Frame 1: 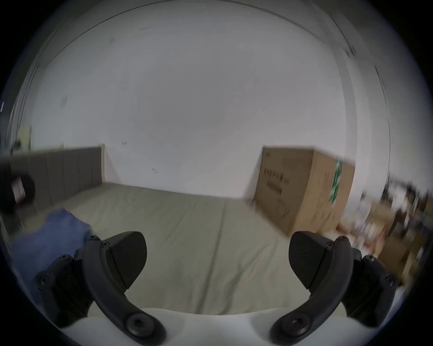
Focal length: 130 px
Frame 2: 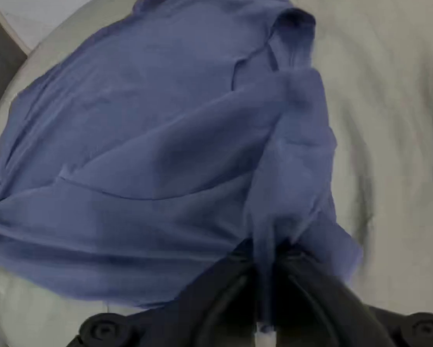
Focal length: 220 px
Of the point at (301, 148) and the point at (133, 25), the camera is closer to the point at (301, 148).
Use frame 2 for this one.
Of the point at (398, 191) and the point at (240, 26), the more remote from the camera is the point at (240, 26).
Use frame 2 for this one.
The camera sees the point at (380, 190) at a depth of 10cm.
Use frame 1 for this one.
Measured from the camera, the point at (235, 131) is 103cm away.
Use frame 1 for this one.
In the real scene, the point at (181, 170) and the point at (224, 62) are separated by 107cm, point to point.
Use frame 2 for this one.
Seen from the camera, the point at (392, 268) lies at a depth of 8cm.
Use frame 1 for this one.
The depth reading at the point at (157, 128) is 96cm.
